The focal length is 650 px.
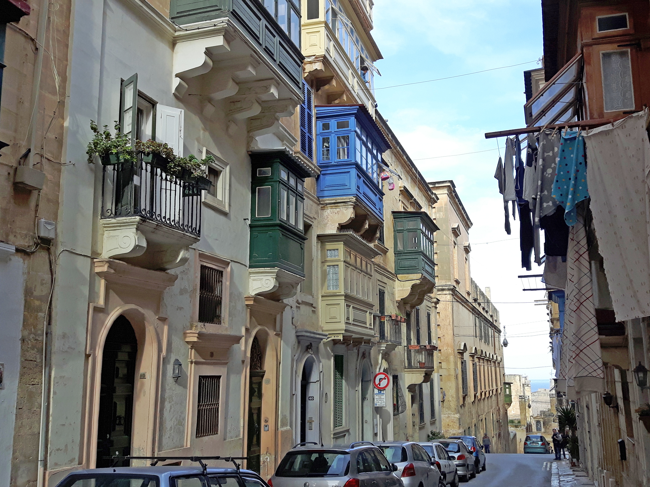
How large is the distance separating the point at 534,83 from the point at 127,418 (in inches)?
567

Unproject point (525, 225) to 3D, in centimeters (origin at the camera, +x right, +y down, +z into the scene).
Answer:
(383, -34, 1220)

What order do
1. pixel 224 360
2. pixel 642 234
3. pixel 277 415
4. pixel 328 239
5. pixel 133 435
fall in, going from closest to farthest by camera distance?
pixel 642 234 < pixel 133 435 < pixel 224 360 < pixel 277 415 < pixel 328 239

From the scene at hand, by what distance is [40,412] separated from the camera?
8995mm

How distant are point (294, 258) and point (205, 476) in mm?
10140

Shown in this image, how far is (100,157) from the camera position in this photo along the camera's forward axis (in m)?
10.5

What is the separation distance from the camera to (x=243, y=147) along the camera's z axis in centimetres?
1555

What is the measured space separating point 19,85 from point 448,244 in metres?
36.5

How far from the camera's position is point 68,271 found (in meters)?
9.67

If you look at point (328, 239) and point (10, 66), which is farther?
point (328, 239)

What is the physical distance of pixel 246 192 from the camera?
51.0 feet

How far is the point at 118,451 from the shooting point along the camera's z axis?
35.2ft

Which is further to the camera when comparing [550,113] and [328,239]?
[328,239]

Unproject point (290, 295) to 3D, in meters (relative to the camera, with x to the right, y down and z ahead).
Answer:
(-0.88, 1.32, 16.67)

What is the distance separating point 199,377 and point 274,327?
3987 millimetres

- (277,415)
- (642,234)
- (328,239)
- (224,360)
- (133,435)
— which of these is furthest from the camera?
(328,239)

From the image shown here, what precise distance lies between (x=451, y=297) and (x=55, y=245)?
3432 cm

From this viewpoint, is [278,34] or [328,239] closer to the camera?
[278,34]

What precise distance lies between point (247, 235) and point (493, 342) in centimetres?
5194

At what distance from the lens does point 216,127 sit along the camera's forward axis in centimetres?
1435

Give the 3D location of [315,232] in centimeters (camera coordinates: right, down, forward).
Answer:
(-30, -34, 2058)

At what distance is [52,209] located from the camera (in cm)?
956

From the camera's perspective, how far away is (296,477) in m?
10.2
